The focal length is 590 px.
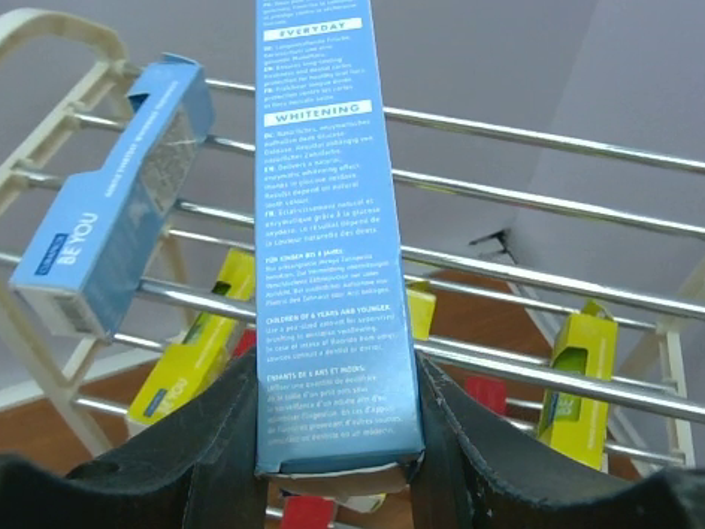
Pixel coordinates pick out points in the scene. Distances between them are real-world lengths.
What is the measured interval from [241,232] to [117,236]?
1.161 feet

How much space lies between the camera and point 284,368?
121 millimetres

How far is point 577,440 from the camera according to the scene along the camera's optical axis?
0.37m

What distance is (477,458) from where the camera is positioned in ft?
0.26

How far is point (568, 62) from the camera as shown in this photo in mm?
625

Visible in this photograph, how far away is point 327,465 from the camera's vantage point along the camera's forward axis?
112 millimetres

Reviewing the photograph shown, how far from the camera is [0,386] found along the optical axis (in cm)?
62.1

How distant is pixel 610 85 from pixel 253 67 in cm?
35.4

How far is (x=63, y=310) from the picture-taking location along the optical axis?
0.792 feet

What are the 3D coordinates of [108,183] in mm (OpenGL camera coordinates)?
(-112, 37, -268)

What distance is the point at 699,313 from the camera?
0.950ft

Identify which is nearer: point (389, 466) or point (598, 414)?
point (389, 466)

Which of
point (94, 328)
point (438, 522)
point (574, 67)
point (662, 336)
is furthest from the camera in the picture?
point (574, 67)

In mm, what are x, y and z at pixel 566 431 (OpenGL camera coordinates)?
(140, -109, -379)

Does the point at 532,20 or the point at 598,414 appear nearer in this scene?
the point at 598,414

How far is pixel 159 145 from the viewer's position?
0.29 meters

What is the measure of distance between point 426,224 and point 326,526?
394mm

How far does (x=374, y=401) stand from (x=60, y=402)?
0.38 m

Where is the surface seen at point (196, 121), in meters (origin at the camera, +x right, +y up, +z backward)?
(-0.087, 0.079, -0.330)

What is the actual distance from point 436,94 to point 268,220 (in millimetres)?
488

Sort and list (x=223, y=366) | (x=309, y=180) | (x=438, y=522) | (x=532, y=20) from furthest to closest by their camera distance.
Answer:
(x=532, y=20), (x=223, y=366), (x=309, y=180), (x=438, y=522)

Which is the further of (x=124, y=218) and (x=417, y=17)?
(x=417, y=17)

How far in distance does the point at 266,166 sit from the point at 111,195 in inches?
5.83
